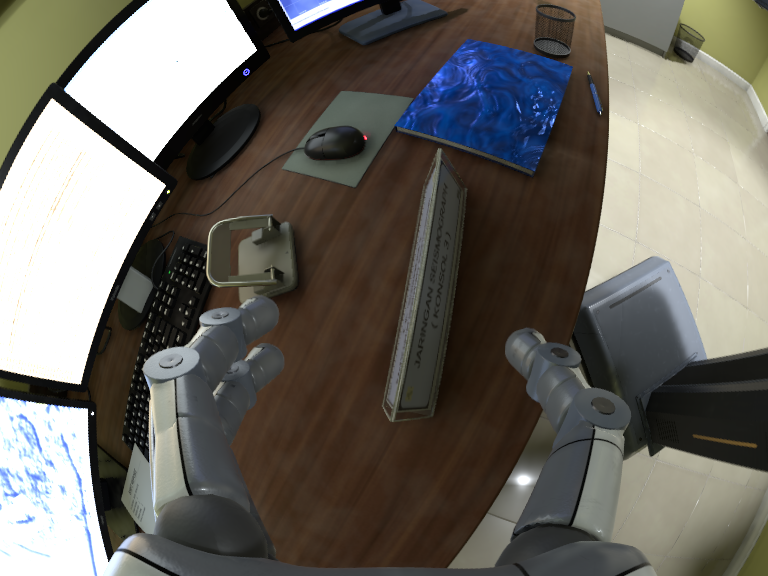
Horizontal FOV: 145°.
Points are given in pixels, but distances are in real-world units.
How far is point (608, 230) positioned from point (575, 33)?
0.831 meters

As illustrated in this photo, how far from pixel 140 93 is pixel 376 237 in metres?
0.525

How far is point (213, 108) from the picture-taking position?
0.498m

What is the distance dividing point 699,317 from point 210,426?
1.571 meters

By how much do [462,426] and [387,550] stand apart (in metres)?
0.190

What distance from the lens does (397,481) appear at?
300 mm

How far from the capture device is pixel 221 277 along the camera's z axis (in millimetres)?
347

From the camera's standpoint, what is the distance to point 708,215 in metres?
0.861

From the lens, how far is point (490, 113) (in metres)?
0.393

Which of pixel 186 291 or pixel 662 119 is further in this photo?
pixel 662 119

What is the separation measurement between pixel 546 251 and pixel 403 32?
62.4cm

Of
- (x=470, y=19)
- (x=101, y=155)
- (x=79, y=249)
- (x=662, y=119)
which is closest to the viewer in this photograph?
(x=101, y=155)

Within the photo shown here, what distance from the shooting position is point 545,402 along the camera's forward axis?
8.8cm

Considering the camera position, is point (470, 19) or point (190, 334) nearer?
point (190, 334)

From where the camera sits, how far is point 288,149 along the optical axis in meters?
0.493

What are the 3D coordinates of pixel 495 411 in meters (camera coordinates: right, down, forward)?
(0.122, 0.135, 0.299)

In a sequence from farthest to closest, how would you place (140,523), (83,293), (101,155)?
1. (140,523)
2. (83,293)
3. (101,155)

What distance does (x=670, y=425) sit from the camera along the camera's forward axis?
0.460 metres

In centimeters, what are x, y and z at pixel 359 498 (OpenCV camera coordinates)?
(-2.9, 25.3, 30.3)

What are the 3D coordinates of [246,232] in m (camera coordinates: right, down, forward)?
(-0.226, -0.091, 0.459)

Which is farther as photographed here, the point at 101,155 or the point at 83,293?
the point at 83,293

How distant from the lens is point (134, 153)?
320mm

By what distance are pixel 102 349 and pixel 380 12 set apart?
1125 mm
